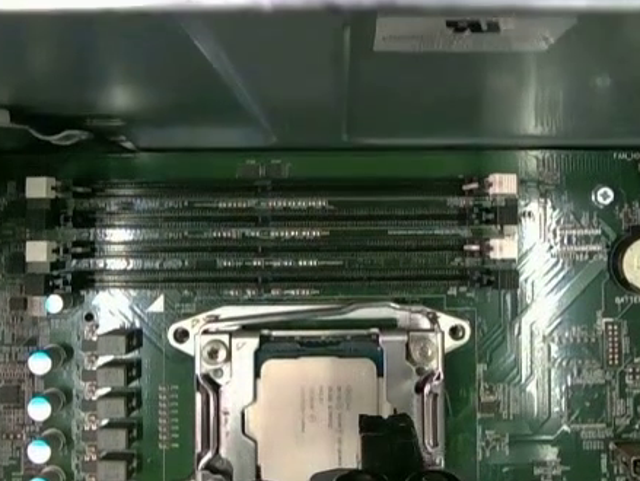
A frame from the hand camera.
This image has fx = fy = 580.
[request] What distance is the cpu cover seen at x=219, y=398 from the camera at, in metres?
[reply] About 0.195 metres from the camera.
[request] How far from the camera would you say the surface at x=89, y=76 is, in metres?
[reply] The surface at x=89, y=76 sits about 0.126 metres away.
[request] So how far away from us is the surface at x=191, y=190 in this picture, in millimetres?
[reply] 200 millimetres or so.
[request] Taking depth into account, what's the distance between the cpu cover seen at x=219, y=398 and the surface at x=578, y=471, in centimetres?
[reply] Close to 12.5 centimetres.
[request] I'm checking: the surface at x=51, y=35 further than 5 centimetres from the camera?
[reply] yes
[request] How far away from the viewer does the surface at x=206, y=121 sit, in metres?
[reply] The camera is 0.162 metres from the surface at x=206, y=121.
